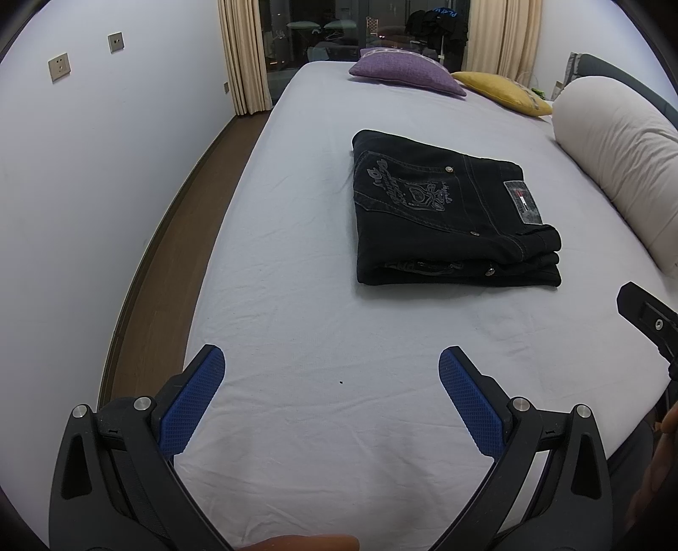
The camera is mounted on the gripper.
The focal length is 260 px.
The depth of the spot at pixel column 348, row 452 is 156 mm.
In the comparison between the spot at pixel column 461, row 427 and the spot at pixel column 420, row 308, the closer to the camera is the spot at pixel column 461, row 427.
The z-distance from the camera to the spot at pixel column 280, row 348 is 204 mm.
Measured from the camera, the spot at pixel column 266, row 182 is 335 mm away.
The distance between the lens and the spot at pixel column 259, row 179 is 342 mm.
